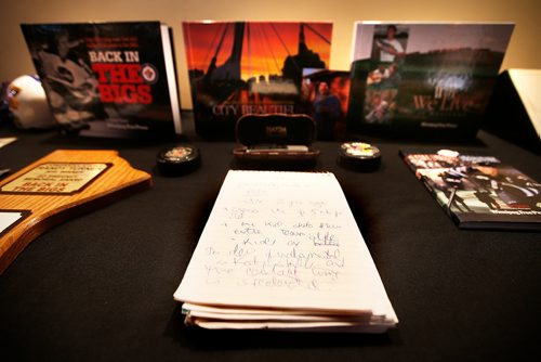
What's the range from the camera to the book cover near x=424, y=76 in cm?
roughly 62.0 centimetres

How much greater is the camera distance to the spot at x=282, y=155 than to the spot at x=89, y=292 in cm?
roughly 19.8 centimetres

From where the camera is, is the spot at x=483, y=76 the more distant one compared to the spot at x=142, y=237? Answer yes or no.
yes

